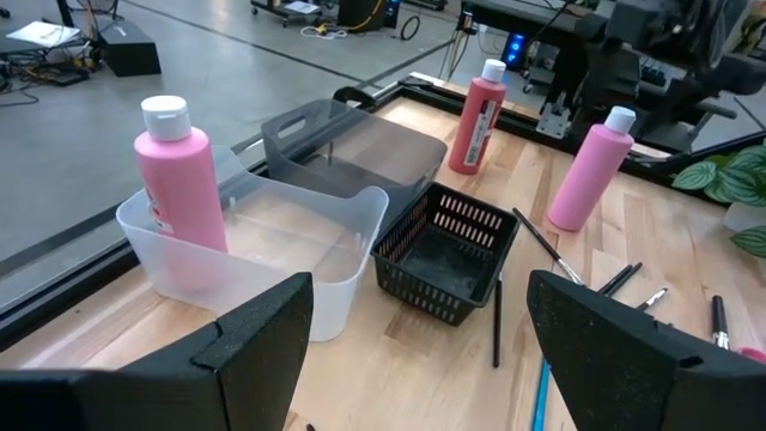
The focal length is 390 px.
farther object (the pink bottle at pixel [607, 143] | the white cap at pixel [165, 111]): The pink bottle.
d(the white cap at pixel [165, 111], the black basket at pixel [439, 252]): 30.1 cm.
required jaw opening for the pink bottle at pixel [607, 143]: 4.8 cm.
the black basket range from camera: 44.4 cm.
